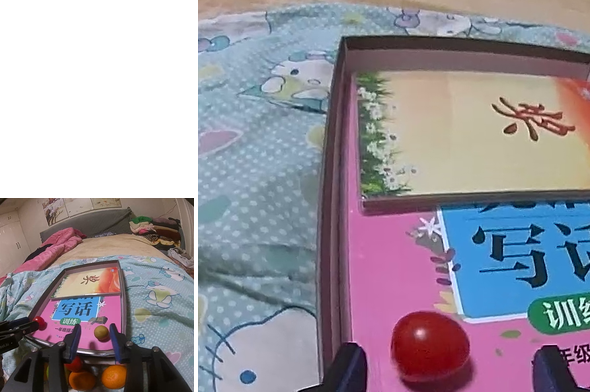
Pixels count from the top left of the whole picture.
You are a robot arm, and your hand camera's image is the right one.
**Estimate the real-world distance between the red tomato at (430,347) and the shallow box at (328,194).**
96 millimetres

**More than 50 millimetres wide: is that true of the red tomato at (430,347)?**
nope

**Which is closer to where the photo was taken from, the shallow box at (328,194) or the red tomato at (430,347)?**
the red tomato

